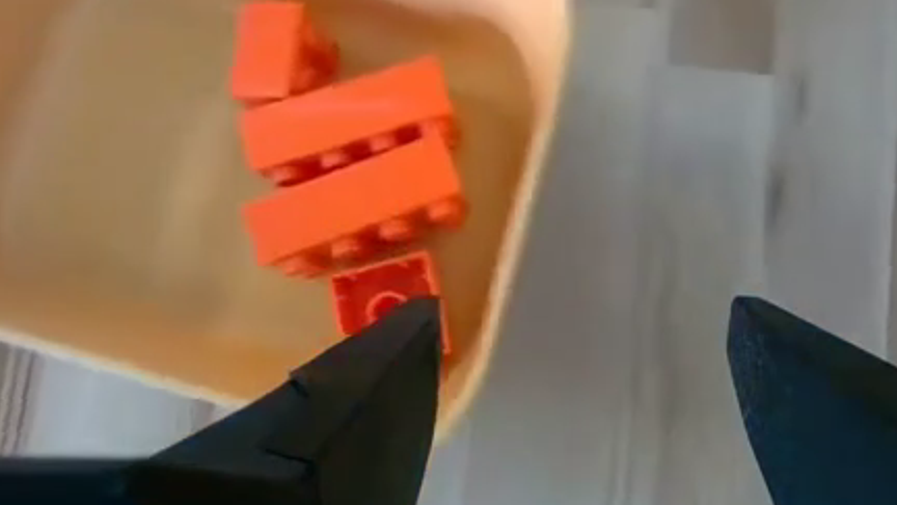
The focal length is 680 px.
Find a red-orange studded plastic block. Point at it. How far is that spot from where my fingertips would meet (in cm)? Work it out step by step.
Where the fingertips would meet: at (599, 332), depth ~ 11.0 cm
Red-orange studded plastic block: at (335, 125), depth ~ 20.8 cm
Forward = object depth - fingertip depth = 20.8 - 11.0 = 9.8 cm
Right of the fingertips ~ -7.3 cm
Down from the fingertips ~ -4.7 cm
Straight-line distance = sqrt(forward**2 + right**2 + down**2) = sqrt(9.8**2 + (-7.3)**2 + (-4.7)**2) = 13.1 cm
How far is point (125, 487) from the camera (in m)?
0.034
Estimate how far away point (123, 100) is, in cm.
24.0
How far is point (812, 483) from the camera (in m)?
0.082
